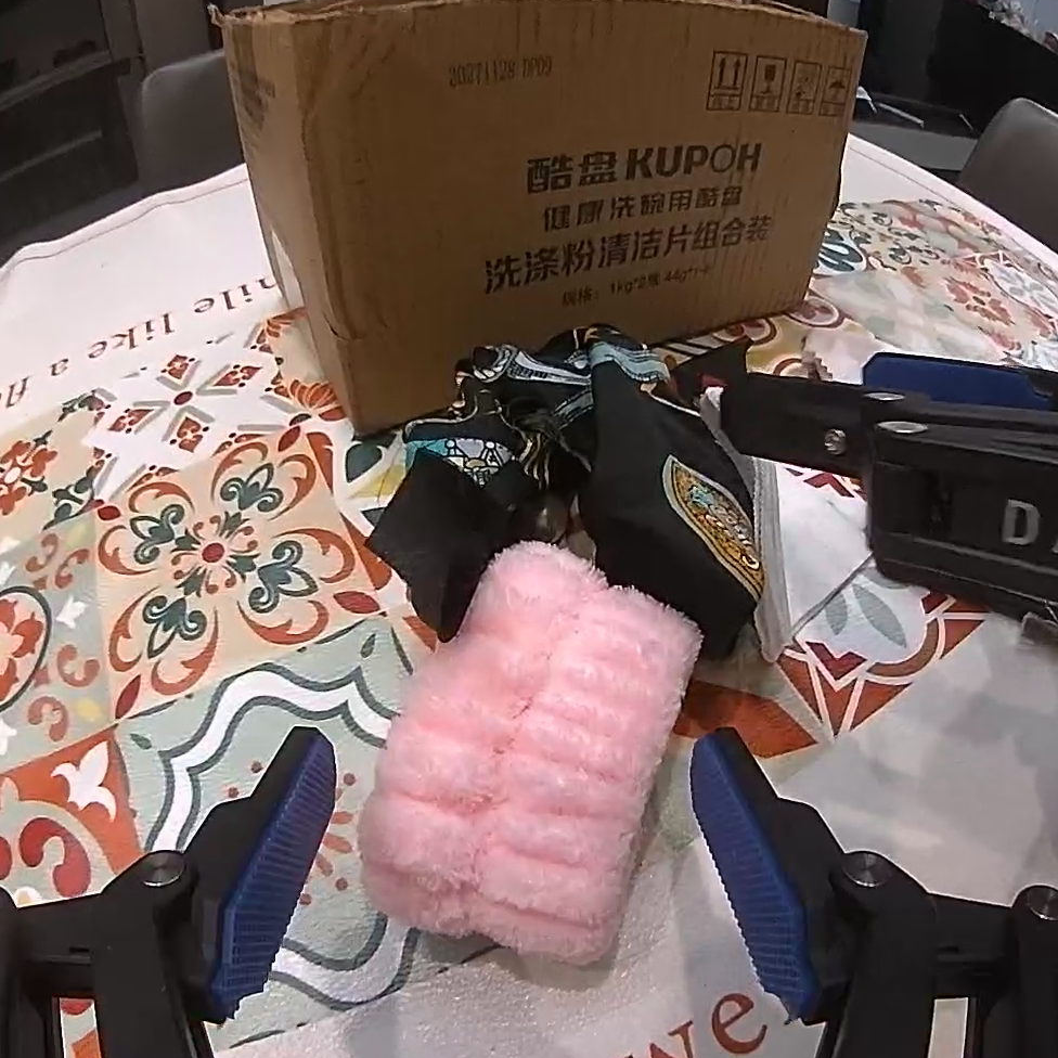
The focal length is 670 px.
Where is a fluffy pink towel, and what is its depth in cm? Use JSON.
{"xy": [517, 768], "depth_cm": 12.2}
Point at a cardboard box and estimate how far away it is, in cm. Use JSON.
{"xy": [475, 166], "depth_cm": 17.2}
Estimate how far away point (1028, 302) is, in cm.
34.3
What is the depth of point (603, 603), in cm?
14.2
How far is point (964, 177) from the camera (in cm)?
54.1
